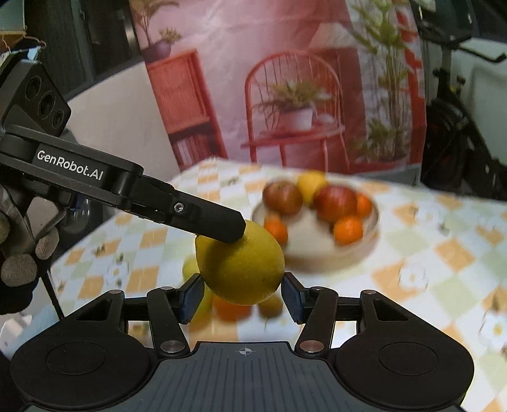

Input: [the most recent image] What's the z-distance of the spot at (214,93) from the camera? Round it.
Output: around 81 centimetres
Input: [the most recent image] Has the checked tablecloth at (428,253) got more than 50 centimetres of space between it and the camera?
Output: no
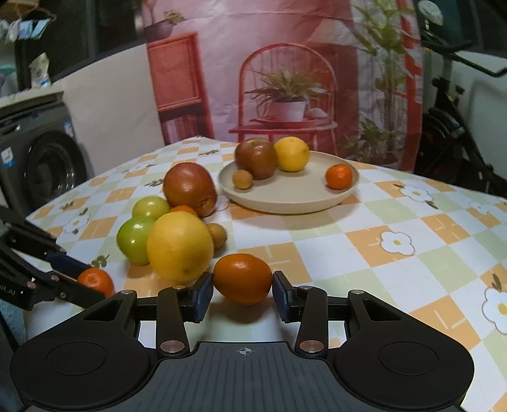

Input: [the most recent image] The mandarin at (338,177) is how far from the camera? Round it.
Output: around 29 centimetres
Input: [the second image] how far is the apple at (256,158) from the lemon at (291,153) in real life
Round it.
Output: around 6 centimetres
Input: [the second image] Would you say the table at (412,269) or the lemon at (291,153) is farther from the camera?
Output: the lemon
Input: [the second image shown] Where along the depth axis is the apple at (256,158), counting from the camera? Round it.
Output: around 32 centimetres
